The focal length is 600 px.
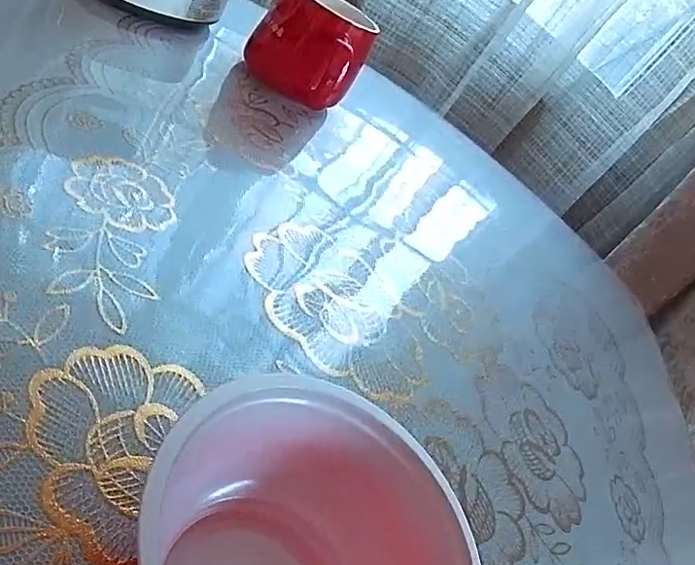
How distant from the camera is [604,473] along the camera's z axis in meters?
0.414

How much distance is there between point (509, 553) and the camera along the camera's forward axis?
0.917 ft

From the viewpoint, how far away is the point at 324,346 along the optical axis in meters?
0.286

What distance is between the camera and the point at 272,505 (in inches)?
7.34

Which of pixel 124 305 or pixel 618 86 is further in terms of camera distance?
pixel 618 86

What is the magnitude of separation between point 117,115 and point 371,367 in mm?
200

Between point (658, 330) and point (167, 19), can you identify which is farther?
point (658, 330)

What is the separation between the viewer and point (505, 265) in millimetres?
529

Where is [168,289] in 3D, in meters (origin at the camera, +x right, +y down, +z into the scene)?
(-0.076, 0.002, 0.248)

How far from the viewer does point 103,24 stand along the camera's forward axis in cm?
40.2

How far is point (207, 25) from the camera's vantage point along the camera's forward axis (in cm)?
50.9

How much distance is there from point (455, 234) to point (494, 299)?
0.066 metres

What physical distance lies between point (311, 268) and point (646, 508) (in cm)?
35.3

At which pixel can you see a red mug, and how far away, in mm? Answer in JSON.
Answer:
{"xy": [314, 39], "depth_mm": 440}

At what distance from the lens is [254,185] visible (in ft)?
1.147

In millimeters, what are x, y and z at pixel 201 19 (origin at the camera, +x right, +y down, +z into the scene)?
(-107, -233, 475)

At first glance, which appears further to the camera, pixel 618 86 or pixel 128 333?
pixel 618 86

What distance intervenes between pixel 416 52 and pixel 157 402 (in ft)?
2.834
